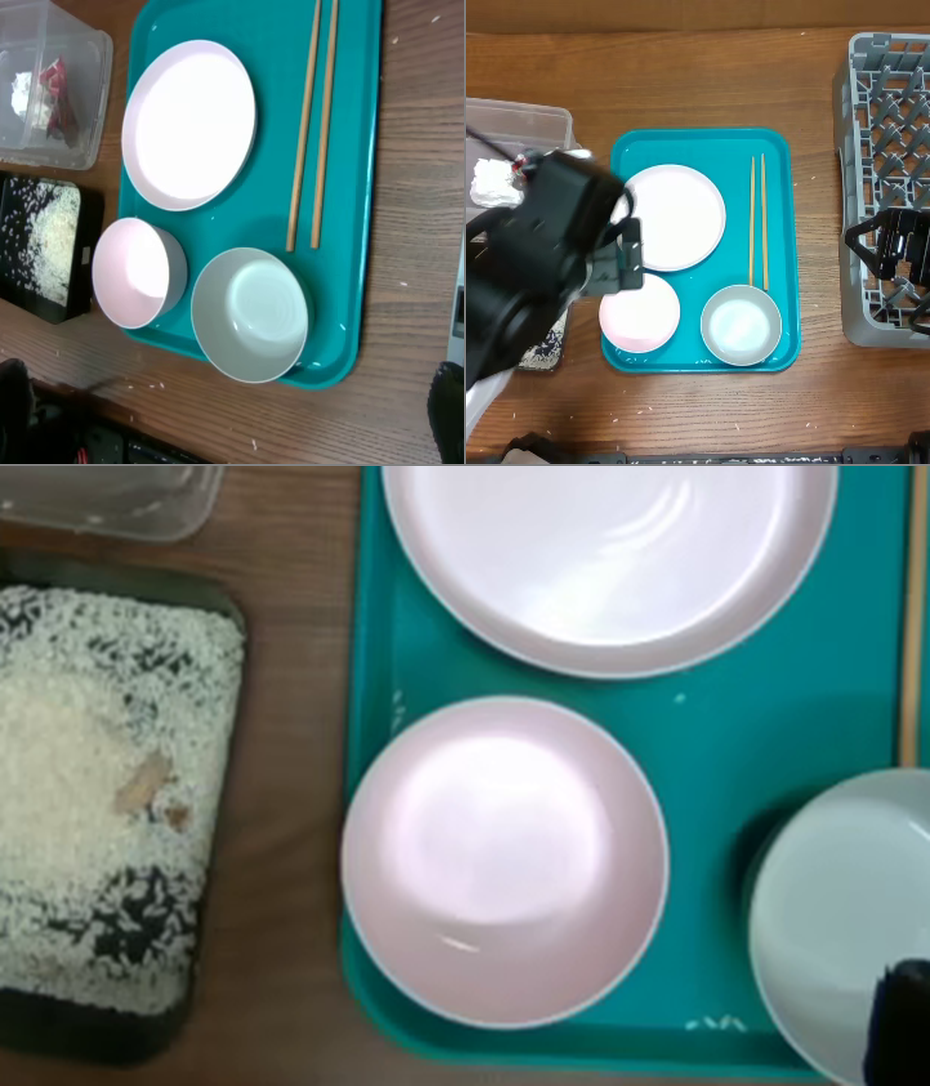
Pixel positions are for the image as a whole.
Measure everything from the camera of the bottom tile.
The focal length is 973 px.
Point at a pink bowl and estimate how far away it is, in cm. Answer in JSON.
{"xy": [505, 857], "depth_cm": 39.0}
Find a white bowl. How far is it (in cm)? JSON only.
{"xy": [913, 929], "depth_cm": 39.1}
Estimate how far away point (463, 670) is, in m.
0.41
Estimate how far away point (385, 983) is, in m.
0.39
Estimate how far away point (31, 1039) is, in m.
0.39
